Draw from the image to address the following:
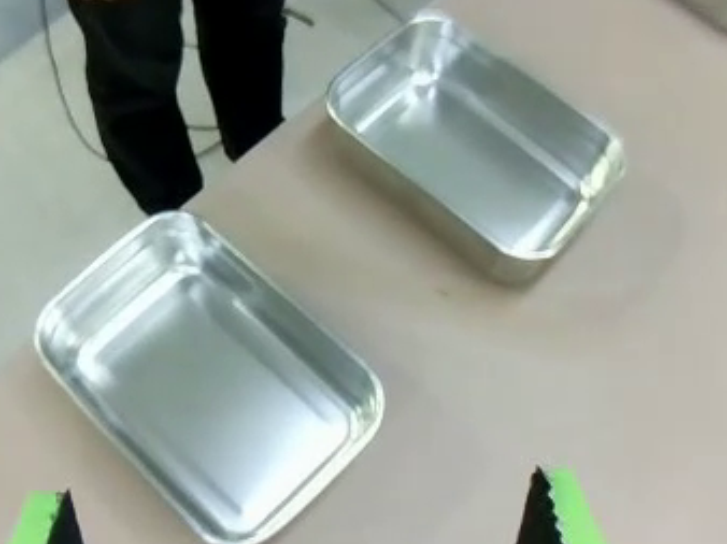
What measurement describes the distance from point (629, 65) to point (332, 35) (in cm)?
124.7

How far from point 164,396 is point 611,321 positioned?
296 millimetres

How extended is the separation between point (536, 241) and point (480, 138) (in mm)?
91

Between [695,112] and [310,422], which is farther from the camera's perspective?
[695,112]

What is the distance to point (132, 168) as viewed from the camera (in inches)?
49.65

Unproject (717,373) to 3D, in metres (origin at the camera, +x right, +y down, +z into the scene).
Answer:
(0.244, 0.066, 0.497)

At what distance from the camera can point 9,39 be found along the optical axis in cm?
173.4

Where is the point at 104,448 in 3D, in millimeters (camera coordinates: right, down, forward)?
(-155, 107, 445)

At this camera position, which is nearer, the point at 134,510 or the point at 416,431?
the point at 134,510

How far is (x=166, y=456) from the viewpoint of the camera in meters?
0.443

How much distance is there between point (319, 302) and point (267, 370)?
57 millimetres

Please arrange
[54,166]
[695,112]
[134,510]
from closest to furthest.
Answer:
[134,510] < [695,112] < [54,166]

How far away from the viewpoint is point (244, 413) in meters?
0.461

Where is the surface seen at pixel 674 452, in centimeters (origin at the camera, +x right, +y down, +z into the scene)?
(20.3, 11.3, 47.0)

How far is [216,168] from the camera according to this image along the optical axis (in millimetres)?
1565

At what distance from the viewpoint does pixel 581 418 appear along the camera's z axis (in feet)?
1.564

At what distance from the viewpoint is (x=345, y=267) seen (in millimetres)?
512

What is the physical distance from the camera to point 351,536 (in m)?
0.434

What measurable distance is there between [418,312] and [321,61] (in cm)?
133.4

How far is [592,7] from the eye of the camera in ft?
2.104

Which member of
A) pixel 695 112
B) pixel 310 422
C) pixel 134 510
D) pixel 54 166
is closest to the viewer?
pixel 134 510

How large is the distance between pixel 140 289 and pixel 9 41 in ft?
5.100
